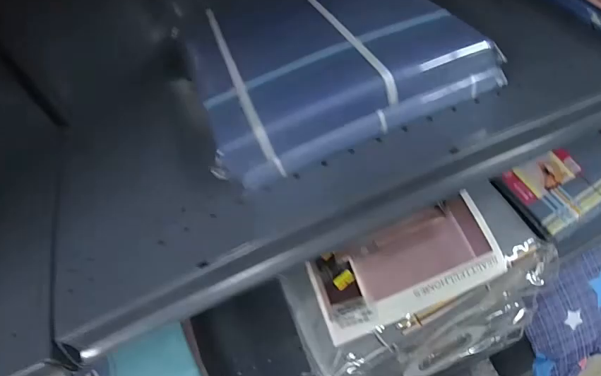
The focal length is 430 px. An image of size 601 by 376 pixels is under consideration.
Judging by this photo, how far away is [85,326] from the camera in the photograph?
0.316 metres

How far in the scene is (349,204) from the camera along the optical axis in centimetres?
33.0

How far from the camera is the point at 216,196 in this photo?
37.2 cm

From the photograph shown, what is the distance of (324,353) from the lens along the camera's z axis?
1.510ft

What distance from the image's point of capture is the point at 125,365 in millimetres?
543

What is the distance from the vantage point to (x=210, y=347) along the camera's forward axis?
652 millimetres

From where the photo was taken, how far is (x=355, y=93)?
32.2cm

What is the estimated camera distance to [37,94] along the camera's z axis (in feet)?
1.597
